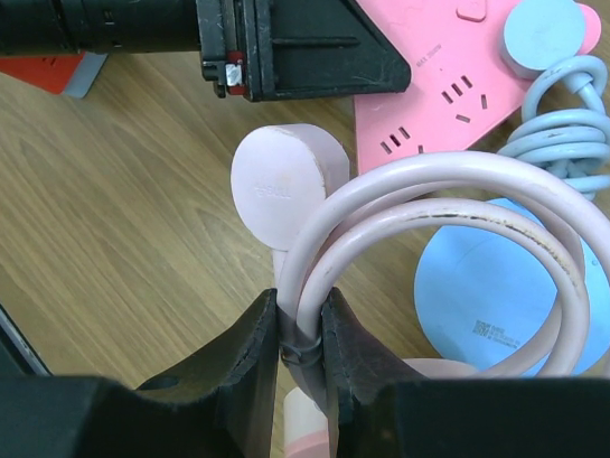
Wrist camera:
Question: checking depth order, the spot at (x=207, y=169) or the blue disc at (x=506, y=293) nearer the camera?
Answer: blue disc at (x=506, y=293)

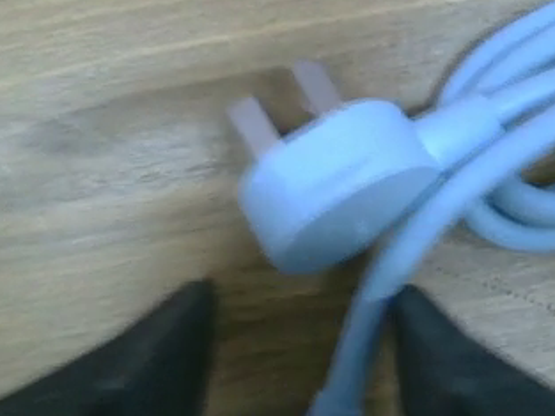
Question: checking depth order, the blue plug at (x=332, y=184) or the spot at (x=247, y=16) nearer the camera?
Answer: blue plug at (x=332, y=184)

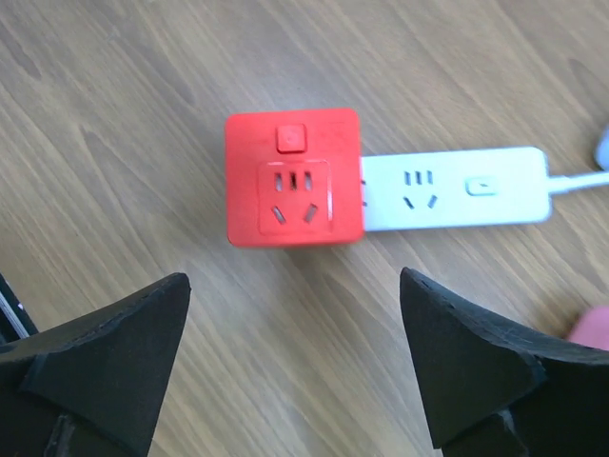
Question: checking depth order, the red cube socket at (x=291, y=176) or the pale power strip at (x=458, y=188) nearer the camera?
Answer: red cube socket

